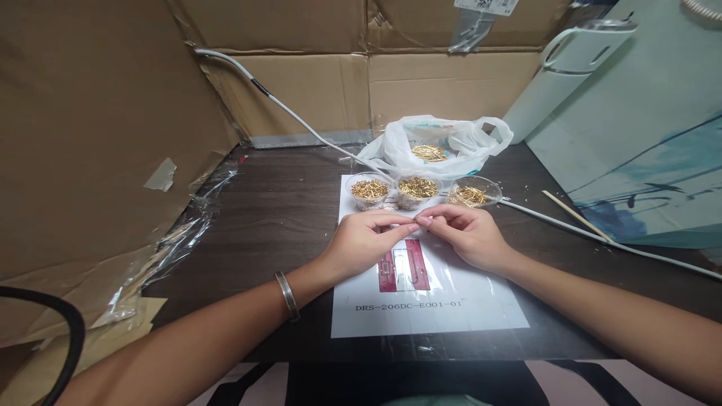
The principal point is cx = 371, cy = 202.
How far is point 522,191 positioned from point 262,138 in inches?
20.18

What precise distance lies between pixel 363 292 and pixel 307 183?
24.4 centimetres

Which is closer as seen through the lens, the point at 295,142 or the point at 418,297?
the point at 418,297

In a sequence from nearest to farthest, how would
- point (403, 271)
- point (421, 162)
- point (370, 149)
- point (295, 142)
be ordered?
point (403, 271)
point (421, 162)
point (370, 149)
point (295, 142)

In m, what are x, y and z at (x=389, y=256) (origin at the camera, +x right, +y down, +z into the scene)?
(0.024, 0.095, 0.235)

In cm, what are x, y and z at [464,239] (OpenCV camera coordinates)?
(9.5, 5.1, 18.1)

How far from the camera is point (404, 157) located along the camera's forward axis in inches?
10.81

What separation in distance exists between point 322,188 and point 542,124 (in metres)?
0.478

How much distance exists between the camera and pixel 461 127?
33.1cm

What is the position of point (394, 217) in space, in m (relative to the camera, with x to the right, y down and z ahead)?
(0.027, 0.024, 0.204)

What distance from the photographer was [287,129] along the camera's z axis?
1.151 feet

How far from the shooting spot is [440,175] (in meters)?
0.265

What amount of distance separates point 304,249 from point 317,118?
0.322m

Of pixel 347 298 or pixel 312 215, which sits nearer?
pixel 347 298

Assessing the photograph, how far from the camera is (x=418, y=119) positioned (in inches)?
12.85

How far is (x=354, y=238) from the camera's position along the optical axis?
18.1cm

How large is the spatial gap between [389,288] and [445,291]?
0.066 meters

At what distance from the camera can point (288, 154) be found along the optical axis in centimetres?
36.9

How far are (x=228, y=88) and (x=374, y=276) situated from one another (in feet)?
1.445

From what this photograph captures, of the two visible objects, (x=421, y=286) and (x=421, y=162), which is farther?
(x=421, y=162)

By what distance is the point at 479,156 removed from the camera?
0.920 feet

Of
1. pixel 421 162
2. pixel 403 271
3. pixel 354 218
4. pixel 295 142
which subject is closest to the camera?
pixel 354 218

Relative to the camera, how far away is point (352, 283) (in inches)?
8.42
